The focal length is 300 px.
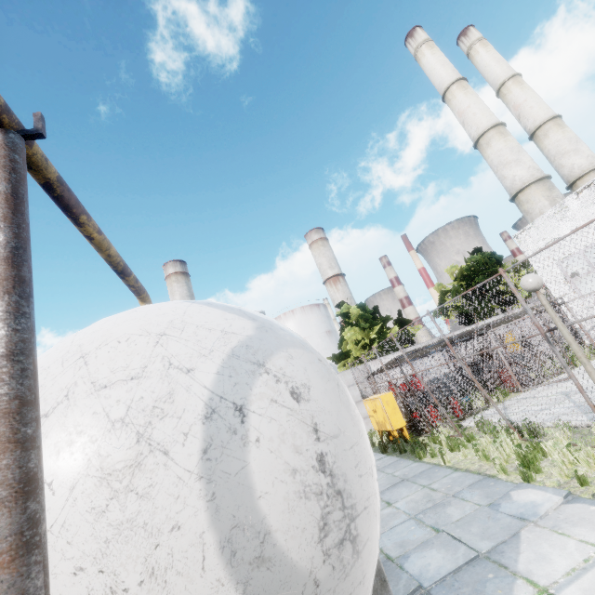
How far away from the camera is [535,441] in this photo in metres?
7.46

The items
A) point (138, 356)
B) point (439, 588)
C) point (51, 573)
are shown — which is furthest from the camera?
point (439, 588)

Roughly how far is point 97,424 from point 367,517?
5.93ft

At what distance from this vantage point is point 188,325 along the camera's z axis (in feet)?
7.14

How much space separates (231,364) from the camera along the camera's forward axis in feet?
6.39

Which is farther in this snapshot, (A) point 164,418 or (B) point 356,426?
(B) point 356,426

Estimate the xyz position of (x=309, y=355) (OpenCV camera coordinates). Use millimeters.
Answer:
(98, 491, 2516)

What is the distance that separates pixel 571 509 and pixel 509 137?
1167 inches

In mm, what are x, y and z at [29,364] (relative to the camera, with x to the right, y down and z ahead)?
(-965, 242, 1070)

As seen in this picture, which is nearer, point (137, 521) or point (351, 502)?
point (137, 521)

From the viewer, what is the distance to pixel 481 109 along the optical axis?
2619cm

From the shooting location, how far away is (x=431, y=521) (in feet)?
18.6

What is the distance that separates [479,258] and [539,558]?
26.0 metres

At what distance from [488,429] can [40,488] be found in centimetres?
1070

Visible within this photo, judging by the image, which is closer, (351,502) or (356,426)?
(351,502)

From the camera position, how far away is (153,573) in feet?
4.28

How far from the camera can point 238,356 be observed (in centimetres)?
203

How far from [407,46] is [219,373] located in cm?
4166

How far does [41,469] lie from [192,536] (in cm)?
77

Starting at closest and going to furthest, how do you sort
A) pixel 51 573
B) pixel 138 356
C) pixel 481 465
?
pixel 51 573 → pixel 138 356 → pixel 481 465

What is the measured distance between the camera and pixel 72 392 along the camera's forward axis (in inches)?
67.1

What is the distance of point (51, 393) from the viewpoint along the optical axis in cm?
172

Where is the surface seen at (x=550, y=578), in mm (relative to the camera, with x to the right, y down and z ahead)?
(2987, 3316, 3508)
